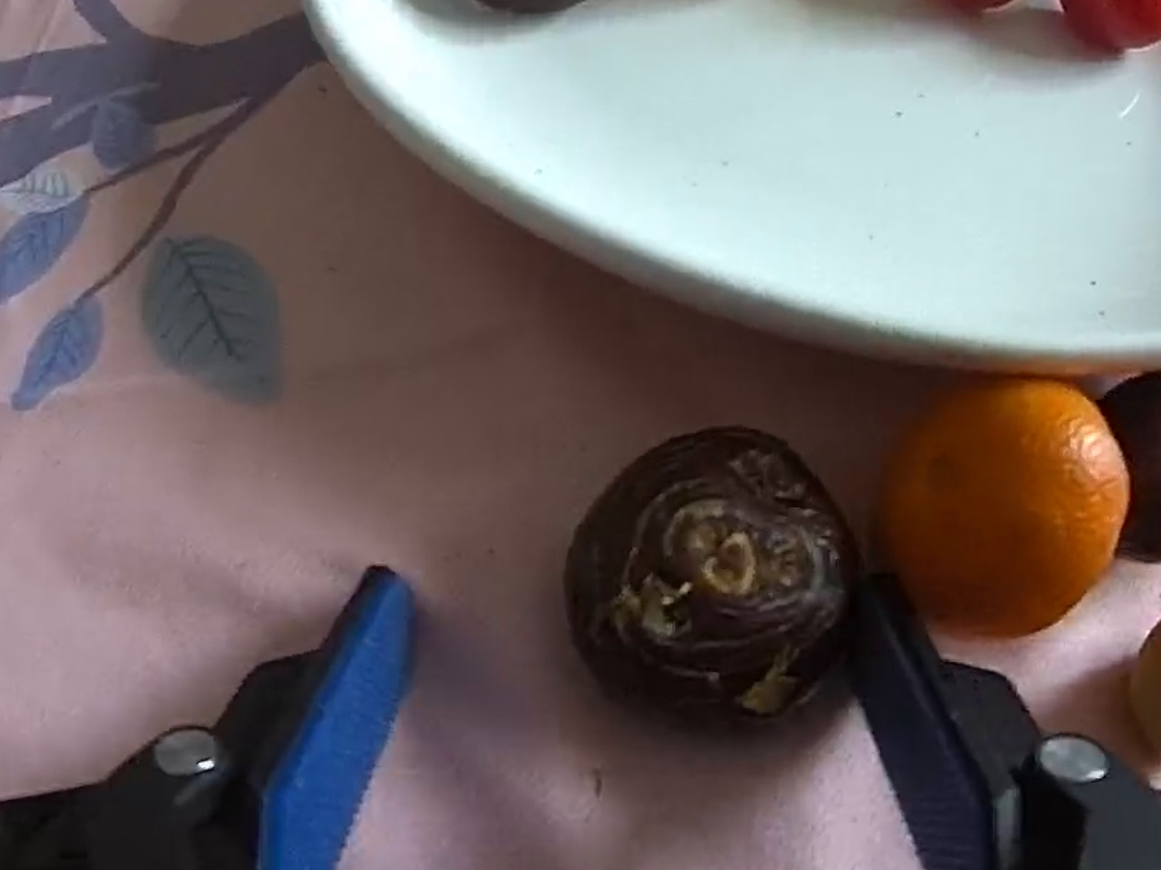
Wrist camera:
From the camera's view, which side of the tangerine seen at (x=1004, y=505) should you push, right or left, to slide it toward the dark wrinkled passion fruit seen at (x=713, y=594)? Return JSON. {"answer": "right"}
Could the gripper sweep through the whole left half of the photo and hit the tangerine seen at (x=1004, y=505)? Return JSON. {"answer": "no"}
